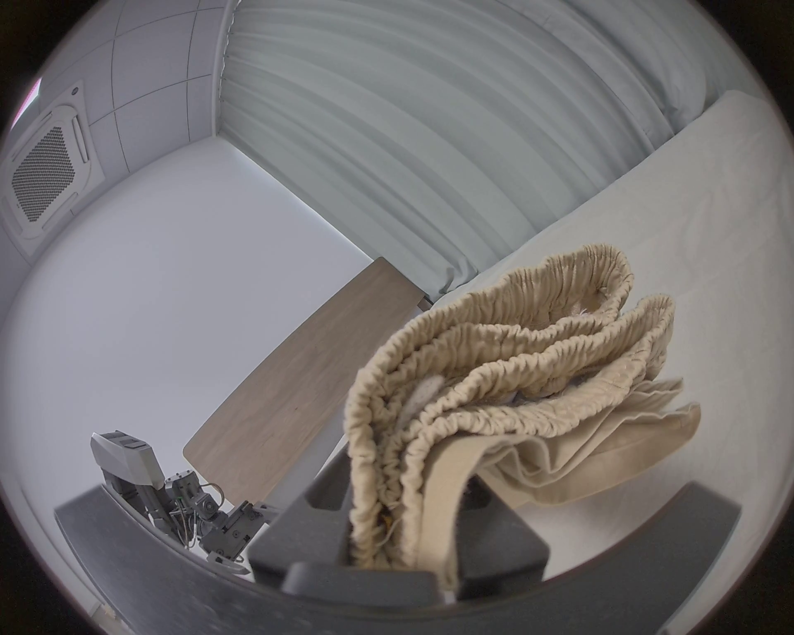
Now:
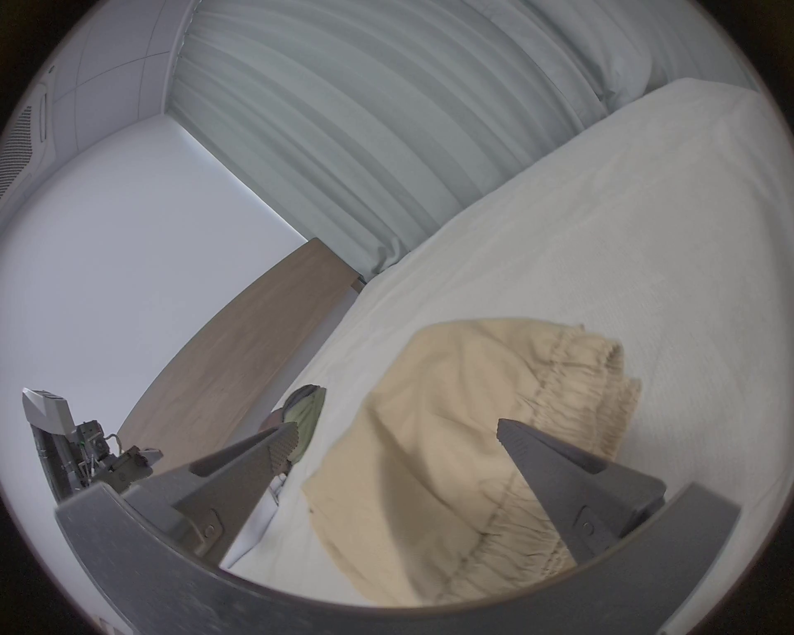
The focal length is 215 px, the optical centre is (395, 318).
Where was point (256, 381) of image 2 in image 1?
[329, 401]
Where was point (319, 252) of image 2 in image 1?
[385, 272]
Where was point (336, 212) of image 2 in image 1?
[403, 233]
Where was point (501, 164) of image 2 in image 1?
[575, 186]
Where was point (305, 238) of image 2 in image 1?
[371, 258]
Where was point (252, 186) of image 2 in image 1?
[315, 207]
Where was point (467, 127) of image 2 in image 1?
[539, 147]
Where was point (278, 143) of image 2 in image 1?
[341, 165]
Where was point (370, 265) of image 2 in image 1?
[438, 286]
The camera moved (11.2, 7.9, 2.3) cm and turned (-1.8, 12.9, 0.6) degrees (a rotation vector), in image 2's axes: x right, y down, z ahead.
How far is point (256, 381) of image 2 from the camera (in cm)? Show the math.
In image 1: (329, 401)
Lens distortion: too large to triangulate
Estimated depth ≈ 81.3 cm
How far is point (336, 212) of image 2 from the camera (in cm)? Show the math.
In image 1: (403, 233)
Lens distortion: too large to triangulate
Estimated depth ≈ 110.3 cm
